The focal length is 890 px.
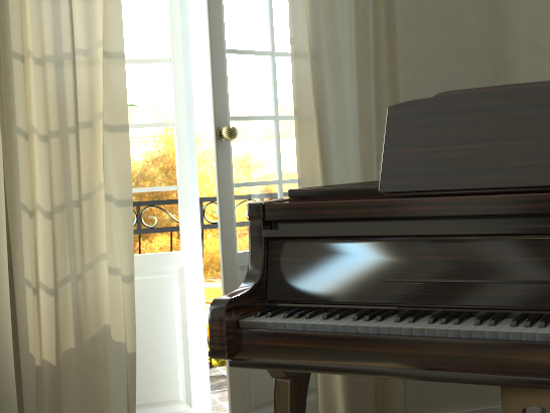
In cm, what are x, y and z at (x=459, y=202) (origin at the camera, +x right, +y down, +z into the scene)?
(47, -1, 231)

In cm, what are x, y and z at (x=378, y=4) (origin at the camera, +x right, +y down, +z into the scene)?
(44, -86, 380)

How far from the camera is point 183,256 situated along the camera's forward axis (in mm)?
4050

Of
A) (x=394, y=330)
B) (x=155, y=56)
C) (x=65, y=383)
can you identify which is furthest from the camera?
(x=155, y=56)

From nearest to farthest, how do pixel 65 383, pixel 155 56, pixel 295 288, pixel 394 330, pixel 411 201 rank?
pixel 394 330
pixel 411 201
pixel 295 288
pixel 65 383
pixel 155 56

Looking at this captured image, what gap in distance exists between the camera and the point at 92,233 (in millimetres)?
3518

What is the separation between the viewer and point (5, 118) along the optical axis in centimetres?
336

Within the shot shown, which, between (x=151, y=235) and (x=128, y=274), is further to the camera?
(x=151, y=235)

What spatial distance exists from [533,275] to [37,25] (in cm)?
207

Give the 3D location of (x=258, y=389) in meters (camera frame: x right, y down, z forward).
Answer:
(-0.07, 0.80, 3.93)

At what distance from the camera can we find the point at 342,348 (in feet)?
7.40

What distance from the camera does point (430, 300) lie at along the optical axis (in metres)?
2.35

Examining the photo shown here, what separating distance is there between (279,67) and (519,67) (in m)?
1.09

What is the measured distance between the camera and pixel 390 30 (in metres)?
3.77

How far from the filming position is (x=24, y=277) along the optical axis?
3388mm

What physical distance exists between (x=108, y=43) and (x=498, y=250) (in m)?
1.84

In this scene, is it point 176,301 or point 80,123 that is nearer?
point 80,123

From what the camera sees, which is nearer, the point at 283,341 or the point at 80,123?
the point at 283,341

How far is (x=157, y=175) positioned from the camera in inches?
158

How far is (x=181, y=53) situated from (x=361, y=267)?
6.27 ft

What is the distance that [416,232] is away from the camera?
2.35 metres

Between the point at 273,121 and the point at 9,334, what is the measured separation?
1472mm

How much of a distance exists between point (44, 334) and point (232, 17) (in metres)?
1.56
